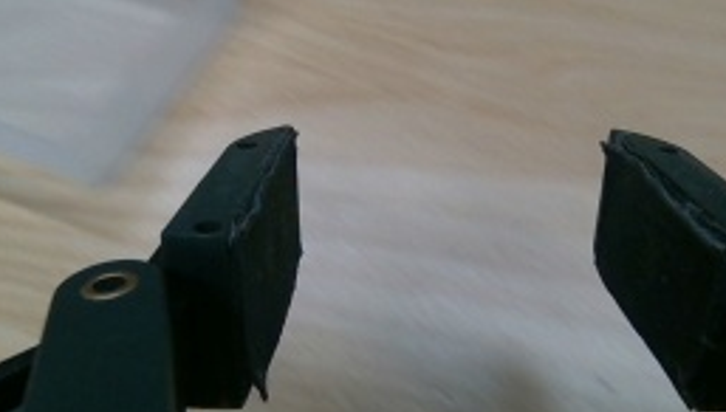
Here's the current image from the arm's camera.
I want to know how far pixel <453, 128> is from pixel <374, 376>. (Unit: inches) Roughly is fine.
3 in.
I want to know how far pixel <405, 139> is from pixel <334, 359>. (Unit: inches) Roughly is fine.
2 in.
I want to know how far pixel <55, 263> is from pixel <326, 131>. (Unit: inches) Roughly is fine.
3 in.
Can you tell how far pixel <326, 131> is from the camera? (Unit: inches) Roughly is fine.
6 in.
